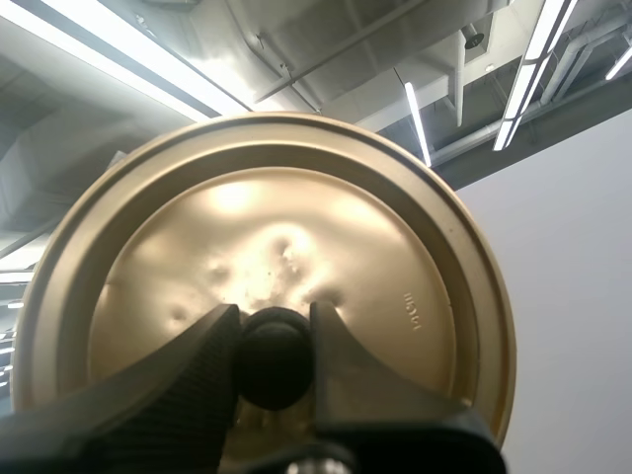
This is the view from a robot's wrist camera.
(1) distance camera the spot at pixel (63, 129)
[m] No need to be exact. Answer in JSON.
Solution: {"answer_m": 2.23}
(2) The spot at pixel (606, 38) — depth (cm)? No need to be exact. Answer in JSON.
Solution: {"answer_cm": 260}
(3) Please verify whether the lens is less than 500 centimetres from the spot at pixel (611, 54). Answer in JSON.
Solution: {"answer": true}
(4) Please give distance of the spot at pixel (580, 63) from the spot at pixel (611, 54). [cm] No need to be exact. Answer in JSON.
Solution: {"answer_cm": 40}
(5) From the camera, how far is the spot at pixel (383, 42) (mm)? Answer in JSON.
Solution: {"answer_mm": 1961}
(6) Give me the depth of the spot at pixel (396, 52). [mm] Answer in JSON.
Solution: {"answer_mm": 2057}
